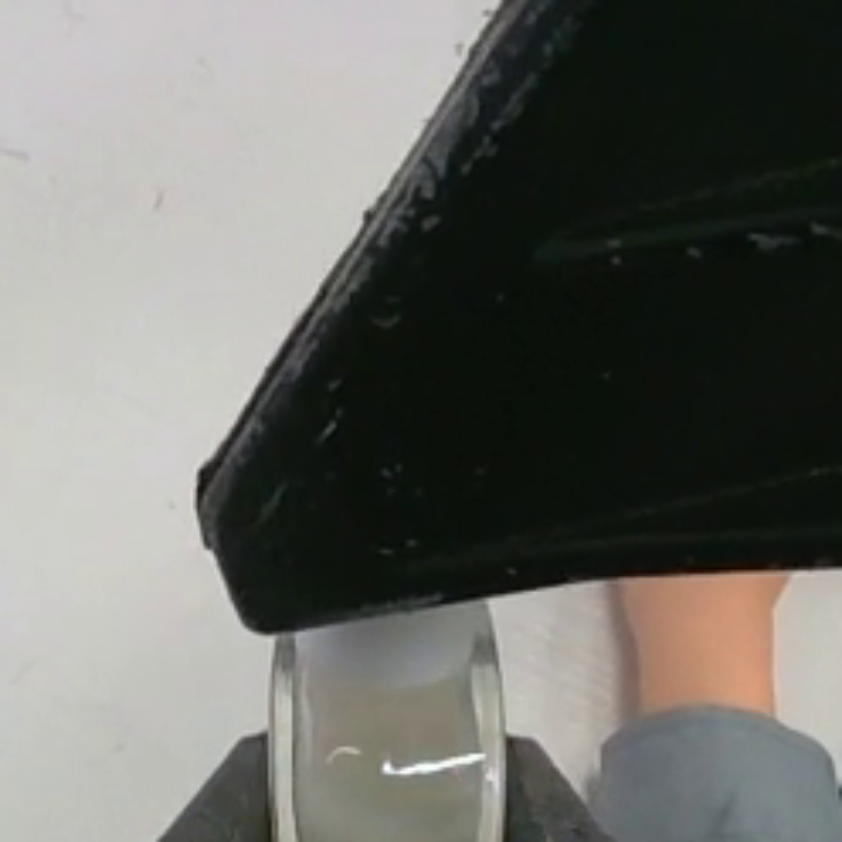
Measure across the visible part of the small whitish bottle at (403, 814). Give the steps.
Real size ≈ 2.0 cm
Endpoints: (273, 814), (504, 814)
Apparent size = 504 - 273 = 231 px
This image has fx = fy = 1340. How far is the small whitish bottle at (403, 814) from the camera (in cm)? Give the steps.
Distance from the camera = focal length * real size / apparent size = 1340 * 2.0 / 231 = 11.6 cm
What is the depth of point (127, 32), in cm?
62.6
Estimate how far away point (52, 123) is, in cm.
58.6
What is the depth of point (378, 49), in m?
0.641
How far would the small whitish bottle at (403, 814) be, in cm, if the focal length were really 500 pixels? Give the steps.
Distance from the camera = focal length * real size / apparent size = 500 * 2.0 / 231 = 4.3 cm
